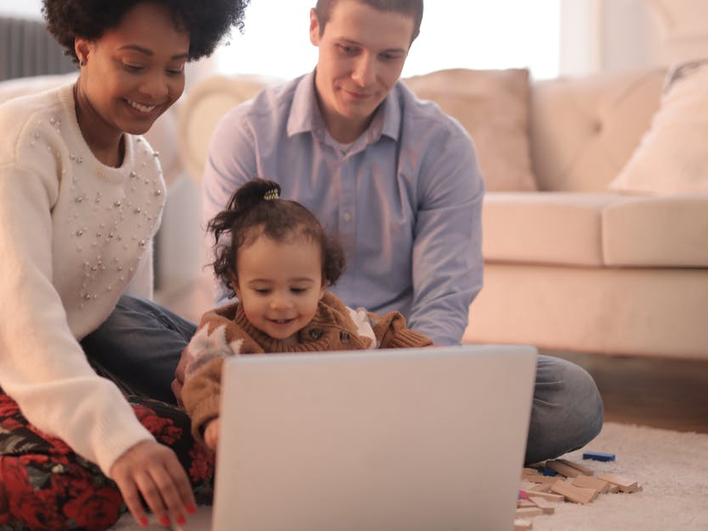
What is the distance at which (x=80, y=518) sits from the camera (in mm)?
1259

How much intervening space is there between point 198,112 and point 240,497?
209cm

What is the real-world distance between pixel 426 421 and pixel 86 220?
0.60 m

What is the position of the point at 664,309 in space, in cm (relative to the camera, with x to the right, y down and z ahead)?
(62, 9, 228)

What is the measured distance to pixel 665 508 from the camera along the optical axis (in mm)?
1501

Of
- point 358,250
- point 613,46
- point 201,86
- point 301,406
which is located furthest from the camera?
point 613,46

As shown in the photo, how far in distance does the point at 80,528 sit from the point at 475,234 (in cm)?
87

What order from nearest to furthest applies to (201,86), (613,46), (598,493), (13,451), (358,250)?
(13,451), (598,493), (358,250), (201,86), (613,46)

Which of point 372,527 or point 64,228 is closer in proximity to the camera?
point 372,527

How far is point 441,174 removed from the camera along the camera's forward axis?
6.20ft

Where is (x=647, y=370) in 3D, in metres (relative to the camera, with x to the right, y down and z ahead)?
(0.77, 0.27, 2.96)

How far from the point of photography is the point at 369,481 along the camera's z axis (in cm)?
108

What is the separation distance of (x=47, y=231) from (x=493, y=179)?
1.83 meters

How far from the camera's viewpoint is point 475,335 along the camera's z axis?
8.55 feet

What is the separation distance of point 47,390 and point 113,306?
42 centimetres

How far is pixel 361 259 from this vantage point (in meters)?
1.88

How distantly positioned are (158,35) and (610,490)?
880 mm

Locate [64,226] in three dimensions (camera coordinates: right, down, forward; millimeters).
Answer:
(-369, -50, 1407)

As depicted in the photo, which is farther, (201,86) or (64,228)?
(201,86)

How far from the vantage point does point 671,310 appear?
227cm

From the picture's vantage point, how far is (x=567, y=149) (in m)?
3.06

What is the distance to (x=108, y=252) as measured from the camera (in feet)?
4.99

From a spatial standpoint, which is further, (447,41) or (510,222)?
(447,41)
